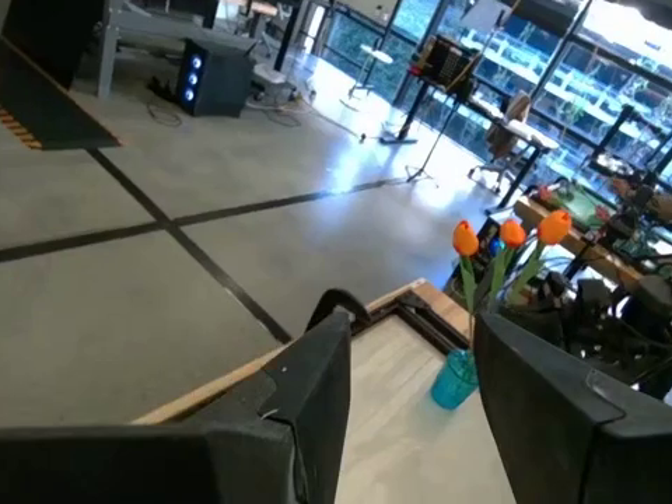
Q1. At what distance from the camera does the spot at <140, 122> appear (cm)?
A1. 305.5

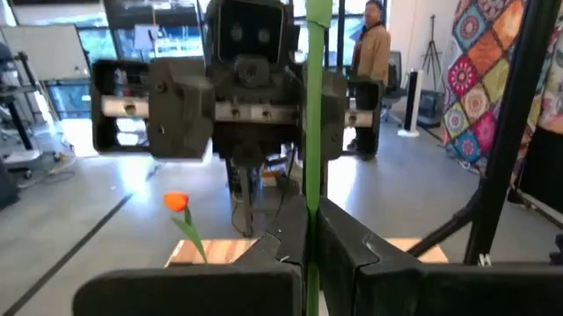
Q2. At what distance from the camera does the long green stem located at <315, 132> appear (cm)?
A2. 9.3

